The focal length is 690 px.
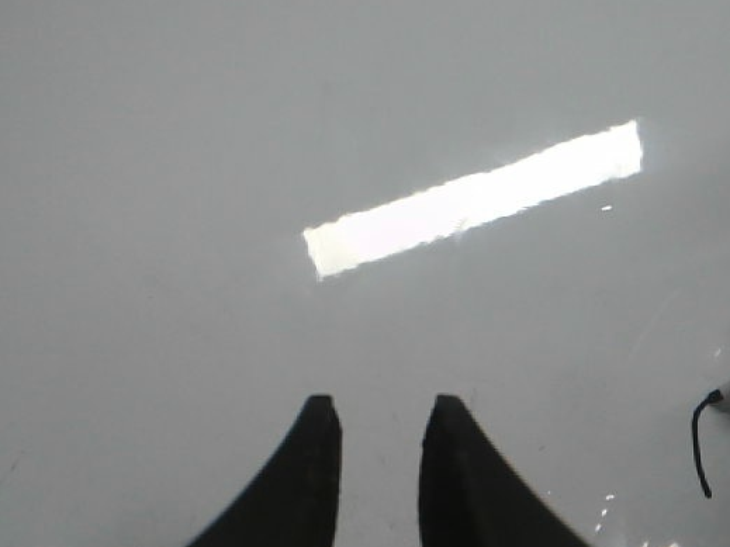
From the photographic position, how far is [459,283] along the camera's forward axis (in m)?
0.320

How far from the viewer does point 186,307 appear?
0.316 metres

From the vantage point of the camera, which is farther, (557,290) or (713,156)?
(713,156)

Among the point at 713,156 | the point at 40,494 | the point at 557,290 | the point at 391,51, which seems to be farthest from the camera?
the point at 391,51

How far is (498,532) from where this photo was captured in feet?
0.249

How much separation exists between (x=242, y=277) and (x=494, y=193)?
0.421 feet

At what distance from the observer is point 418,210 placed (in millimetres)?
335

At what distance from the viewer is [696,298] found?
316 mm

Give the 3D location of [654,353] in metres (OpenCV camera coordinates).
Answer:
(0.127, 0.035, 0.305)

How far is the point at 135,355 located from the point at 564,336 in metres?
0.189

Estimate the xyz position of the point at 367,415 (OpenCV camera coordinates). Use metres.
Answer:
(0.001, 0.060, 0.296)

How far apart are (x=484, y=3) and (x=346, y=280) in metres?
0.185

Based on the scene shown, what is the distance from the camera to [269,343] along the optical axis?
12.15 inches

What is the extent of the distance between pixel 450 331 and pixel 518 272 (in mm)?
44

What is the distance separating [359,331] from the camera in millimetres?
311

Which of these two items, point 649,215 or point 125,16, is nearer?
point 649,215

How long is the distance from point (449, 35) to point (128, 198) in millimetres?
190

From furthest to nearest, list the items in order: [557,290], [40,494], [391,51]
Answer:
[391,51]
[557,290]
[40,494]

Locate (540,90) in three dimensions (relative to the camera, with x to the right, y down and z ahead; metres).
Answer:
(0.093, -0.097, 0.363)

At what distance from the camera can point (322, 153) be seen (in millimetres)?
348

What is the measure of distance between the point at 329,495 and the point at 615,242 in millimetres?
269

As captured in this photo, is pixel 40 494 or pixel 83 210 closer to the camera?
pixel 40 494

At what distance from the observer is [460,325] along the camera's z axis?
1.023 feet
